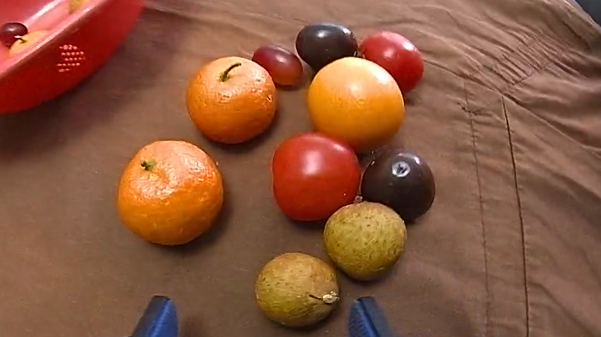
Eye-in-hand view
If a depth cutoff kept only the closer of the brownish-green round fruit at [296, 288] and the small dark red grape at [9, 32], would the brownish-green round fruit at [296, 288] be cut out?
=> no
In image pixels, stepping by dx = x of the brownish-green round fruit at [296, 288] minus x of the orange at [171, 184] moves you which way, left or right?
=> right
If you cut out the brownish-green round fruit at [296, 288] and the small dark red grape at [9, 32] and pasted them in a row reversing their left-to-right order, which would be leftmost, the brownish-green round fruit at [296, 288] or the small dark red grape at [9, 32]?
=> the brownish-green round fruit
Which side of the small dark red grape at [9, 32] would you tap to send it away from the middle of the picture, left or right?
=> right
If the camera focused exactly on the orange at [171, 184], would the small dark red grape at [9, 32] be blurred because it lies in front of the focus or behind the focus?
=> behind the focus
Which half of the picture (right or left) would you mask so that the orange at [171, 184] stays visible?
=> right
